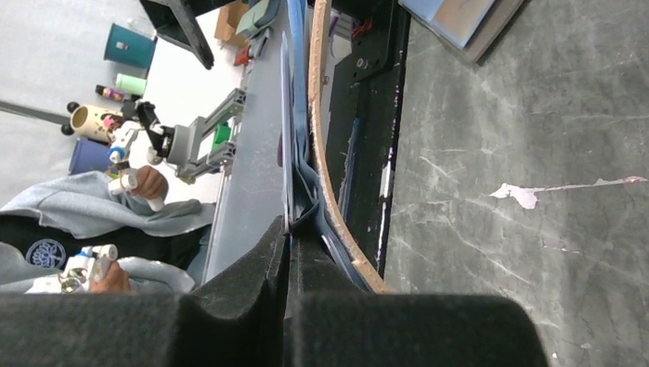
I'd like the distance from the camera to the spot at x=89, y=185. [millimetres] ~1103 millimetres
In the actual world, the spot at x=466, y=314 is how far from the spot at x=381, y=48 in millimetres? ~418 millimetres
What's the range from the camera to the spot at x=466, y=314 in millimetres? ~33 millimetres
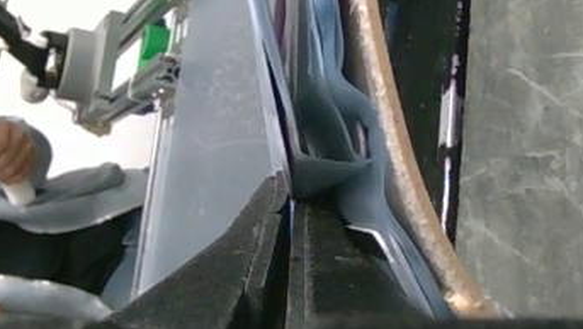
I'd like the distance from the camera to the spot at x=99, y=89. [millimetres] ~1074 millimetres
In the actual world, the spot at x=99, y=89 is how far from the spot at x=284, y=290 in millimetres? ~1022 millimetres
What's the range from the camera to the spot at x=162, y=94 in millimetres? ~849 millimetres
